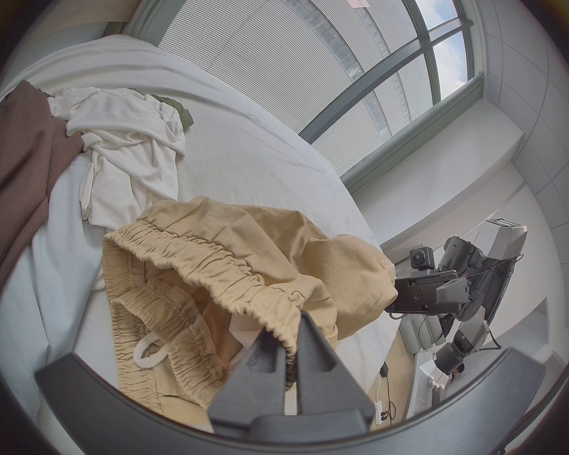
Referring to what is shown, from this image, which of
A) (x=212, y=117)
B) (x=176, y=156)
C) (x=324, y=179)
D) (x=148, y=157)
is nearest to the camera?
(x=148, y=157)

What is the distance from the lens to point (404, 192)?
1617mm

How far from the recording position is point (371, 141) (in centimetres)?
146.1

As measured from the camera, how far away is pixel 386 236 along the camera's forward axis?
1.726 meters

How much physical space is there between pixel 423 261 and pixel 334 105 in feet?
4.876

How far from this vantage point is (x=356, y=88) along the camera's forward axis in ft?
3.293

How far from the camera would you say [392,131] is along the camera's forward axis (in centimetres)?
137.8

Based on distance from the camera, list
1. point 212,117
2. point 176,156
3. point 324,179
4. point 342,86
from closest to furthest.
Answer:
point 176,156 < point 212,117 < point 324,179 < point 342,86

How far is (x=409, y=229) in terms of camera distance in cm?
162.9

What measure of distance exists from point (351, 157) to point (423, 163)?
0.954 m

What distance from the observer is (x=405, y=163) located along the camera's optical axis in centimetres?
161.7

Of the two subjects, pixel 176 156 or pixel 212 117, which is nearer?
pixel 176 156

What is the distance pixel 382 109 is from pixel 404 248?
6.385 ft

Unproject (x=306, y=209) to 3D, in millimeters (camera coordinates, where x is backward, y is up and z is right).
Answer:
(-446, 50, 61)

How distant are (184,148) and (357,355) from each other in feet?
1.658

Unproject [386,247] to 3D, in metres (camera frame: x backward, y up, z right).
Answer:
(-1.935, -0.267, 1.379)

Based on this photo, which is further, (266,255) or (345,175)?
(345,175)

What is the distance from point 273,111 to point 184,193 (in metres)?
1.252

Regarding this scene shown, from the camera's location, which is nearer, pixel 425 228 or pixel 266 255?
pixel 266 255

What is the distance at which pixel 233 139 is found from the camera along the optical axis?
0.377 metres

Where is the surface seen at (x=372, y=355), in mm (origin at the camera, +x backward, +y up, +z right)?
(-292, -315, 215)

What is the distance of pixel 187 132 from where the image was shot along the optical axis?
0.265 metres

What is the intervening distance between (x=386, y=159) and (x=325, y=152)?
793 mm
